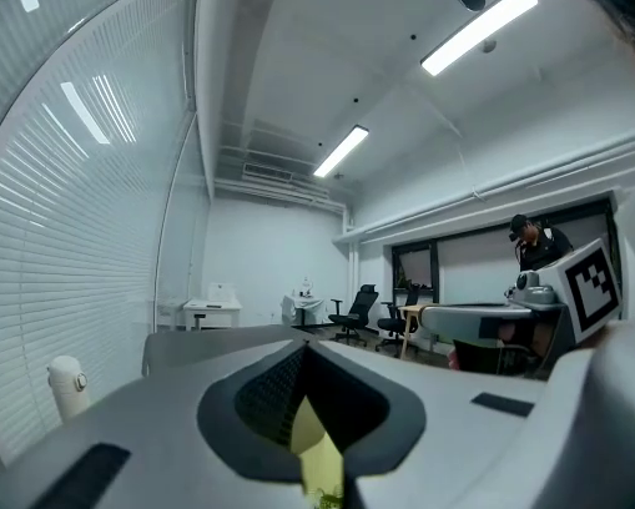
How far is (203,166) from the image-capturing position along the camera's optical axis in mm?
1914

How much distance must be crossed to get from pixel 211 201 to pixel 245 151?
1123 millimetres

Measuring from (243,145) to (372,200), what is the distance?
2705 mm

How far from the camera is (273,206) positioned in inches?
152.61

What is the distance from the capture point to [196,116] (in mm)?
1169

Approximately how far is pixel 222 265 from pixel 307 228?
1986 millimetres

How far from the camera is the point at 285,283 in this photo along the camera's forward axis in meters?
3.858

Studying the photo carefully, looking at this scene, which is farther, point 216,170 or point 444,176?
point 216,170

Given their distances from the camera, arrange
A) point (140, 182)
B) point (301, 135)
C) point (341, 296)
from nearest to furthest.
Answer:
point (140, 182) < point (301, 135) < point (341, 296)

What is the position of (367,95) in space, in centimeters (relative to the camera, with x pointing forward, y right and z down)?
(197.5, 68.6, -207.0)

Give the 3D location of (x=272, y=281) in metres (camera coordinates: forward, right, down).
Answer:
(3.735, -0.916, 0.553)

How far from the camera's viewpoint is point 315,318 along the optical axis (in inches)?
151.56

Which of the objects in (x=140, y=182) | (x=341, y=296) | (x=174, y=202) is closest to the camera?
(x=140, y=182)

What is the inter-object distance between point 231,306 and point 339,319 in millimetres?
1798

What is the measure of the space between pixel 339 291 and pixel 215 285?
2.991 meters

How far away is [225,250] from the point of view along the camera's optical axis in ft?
10.894

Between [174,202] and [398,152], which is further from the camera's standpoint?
[398,152]

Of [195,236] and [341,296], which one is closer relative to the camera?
[195,236]

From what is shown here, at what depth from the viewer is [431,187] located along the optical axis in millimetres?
2609

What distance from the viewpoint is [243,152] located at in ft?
9.939

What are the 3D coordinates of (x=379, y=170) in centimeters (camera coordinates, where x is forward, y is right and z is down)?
(359.3, 130.2, -172.9)

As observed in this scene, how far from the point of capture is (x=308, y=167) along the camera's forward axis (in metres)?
3.706

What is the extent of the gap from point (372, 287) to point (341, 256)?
1.346 metres
